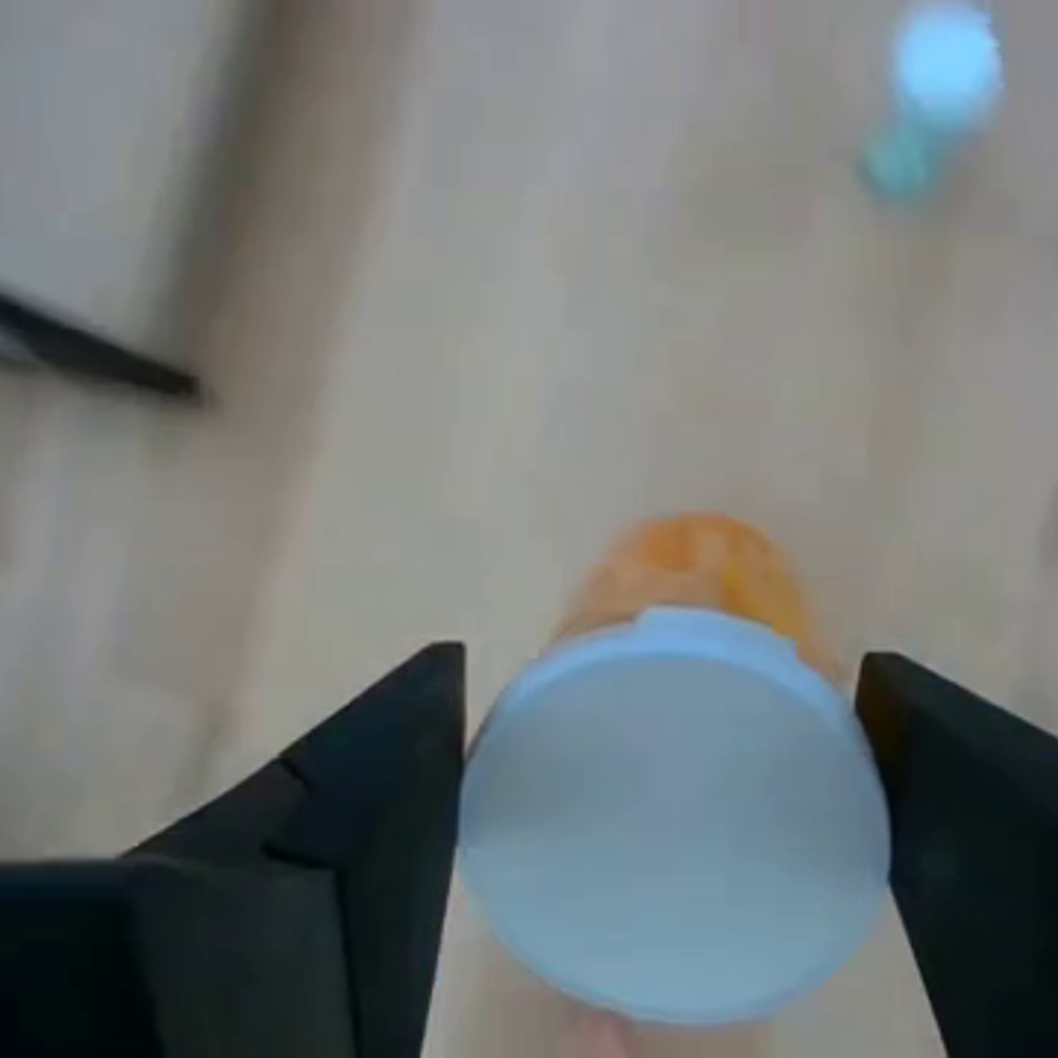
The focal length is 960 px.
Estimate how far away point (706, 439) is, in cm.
30.4
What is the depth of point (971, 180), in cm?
30.1
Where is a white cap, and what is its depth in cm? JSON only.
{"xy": [947, 60], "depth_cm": 24.3}
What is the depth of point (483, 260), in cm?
31.4
